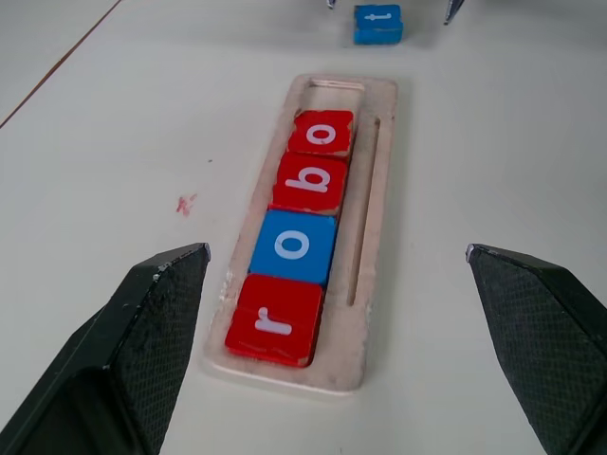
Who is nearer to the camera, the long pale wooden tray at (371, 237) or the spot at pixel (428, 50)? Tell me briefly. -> That would be the long pale wooden tray at (371, 237).
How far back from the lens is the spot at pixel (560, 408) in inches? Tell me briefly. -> I'd say 2.6 inches.
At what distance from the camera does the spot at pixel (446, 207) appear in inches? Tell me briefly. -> Around 6.6 inches.
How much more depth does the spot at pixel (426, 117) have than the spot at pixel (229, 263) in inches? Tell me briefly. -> Depth difference is 1.6 inches.
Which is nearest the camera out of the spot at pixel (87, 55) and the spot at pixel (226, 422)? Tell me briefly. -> The spot at pixel (226, 422) is nearer.
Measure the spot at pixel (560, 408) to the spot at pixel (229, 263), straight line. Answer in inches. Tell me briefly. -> They're about 4.7 inches apart.
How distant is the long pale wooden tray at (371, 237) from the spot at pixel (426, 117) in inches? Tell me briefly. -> Best guess: 3.2 inches.
